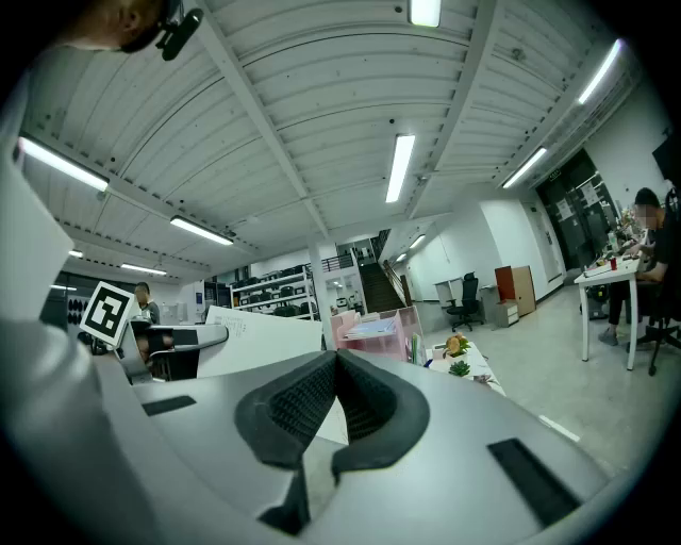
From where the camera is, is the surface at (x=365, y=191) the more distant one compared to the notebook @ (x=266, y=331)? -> yes
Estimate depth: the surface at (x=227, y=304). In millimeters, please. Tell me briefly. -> The z-distance from the camera to the surface at (x=227, y=304) is 6298 millimeters.
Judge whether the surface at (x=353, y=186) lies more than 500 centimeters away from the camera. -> no
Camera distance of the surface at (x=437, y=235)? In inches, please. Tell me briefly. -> Seen from the camera, the surface at (x=437, y=235) lies at a depth of 167.9 inches.
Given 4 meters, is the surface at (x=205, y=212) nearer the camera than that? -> yes
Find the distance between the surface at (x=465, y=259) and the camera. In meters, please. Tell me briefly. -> From the lens, the surface at (x=465, y=259) is about 3.312 meters away.
